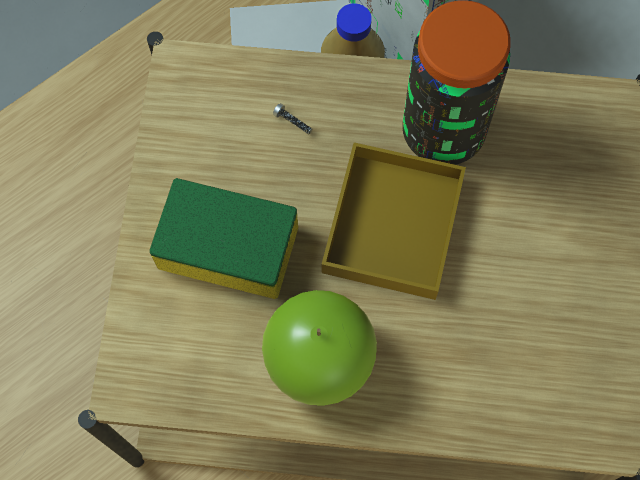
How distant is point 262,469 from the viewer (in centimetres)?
94.0

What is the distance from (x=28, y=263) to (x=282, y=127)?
334 millimetres

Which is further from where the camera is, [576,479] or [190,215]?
[576,479]

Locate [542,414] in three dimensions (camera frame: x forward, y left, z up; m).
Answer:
(0.757, -0.161, -0.126)

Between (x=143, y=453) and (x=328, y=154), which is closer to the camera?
(x=328, y=154)

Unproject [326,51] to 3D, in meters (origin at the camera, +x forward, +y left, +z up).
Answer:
(0.940, -0.006, 0.169)

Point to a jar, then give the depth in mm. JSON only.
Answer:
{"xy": [455, 81], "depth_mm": 697}

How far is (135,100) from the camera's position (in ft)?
3.547

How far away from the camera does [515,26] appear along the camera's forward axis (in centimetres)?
110.6

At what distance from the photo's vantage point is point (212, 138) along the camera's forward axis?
0.834 meters

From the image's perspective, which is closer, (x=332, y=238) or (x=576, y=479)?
(x=332, y=238)

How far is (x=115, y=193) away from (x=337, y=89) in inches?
11.98

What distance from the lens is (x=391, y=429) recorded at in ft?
2.475

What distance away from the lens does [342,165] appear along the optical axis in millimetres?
825

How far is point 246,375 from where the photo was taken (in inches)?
30.27

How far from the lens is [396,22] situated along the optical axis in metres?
1.014

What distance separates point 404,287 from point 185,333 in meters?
0.167

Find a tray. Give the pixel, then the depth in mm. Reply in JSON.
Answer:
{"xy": [393, 221], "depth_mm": 806}

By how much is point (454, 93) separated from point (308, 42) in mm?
420
